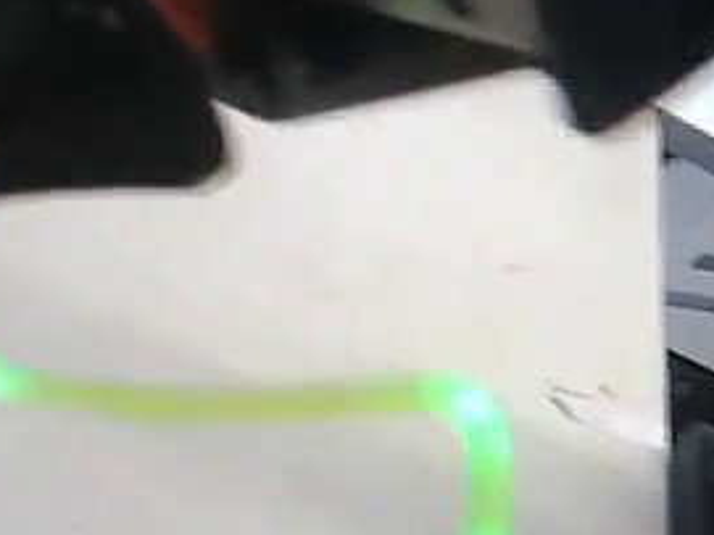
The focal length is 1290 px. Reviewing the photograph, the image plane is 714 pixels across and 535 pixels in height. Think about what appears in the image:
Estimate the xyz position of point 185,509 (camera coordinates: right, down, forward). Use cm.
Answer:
(-5.4, 7.7, 41.4)

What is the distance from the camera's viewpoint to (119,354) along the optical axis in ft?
1.479

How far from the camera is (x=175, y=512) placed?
412 millimetres

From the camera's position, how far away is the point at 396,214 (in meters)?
0.563

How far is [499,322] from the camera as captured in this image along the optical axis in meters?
0.536

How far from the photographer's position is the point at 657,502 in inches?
19.43

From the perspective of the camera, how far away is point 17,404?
420 millimetres

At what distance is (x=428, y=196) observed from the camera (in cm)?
58.2

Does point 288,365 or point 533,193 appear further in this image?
point 533,193

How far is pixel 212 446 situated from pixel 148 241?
96mm

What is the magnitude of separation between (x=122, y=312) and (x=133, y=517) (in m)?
0.087

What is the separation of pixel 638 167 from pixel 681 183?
1.727 ft

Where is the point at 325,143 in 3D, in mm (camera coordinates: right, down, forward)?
(-14, -55, 581)

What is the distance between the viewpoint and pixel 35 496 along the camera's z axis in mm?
397

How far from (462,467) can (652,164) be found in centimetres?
26.9

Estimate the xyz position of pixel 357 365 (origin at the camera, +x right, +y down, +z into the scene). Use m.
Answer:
(0.000, 0.037, 0.489)

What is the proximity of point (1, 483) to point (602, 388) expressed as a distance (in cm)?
24.6

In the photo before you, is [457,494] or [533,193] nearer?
[457,494]

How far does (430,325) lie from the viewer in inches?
20.47

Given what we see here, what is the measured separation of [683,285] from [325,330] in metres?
0.799
